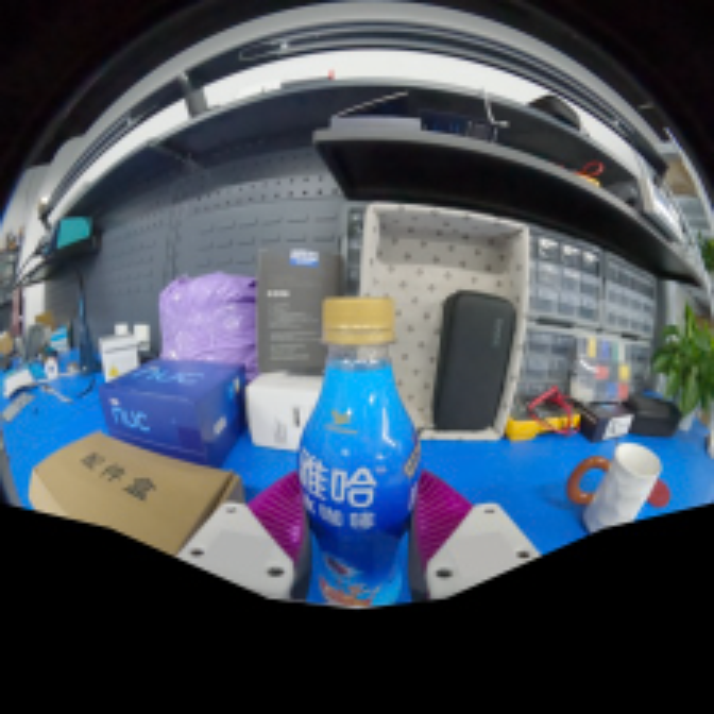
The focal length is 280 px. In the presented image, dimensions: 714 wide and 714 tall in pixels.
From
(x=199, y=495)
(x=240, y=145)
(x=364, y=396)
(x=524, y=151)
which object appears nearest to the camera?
(x=364, y=396)

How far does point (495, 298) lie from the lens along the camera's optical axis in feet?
1.208

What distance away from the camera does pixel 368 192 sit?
56.1 centimetres

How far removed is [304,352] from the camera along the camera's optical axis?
1.435 feet

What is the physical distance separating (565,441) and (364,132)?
592 mm

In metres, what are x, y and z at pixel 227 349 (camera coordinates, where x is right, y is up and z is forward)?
(-0.224, 0.011, 0.440)

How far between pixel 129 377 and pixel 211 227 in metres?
0.507

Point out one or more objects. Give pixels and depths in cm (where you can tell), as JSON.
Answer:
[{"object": "counter", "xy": [527, 479], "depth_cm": 29.6}, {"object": "water bottle", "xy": [358, 454]}]

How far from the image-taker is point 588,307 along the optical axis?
1.406 ft

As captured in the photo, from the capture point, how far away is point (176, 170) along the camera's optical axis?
1.947 feet

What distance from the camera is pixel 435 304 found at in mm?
447

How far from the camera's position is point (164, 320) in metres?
0.437

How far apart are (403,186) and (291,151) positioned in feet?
1.062

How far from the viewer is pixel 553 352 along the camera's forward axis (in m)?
0.460

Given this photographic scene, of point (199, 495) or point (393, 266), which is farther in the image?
point (393, 266)

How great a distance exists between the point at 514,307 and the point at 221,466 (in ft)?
1.558

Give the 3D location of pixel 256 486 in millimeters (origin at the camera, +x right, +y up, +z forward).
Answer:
(-123, -157, 292)
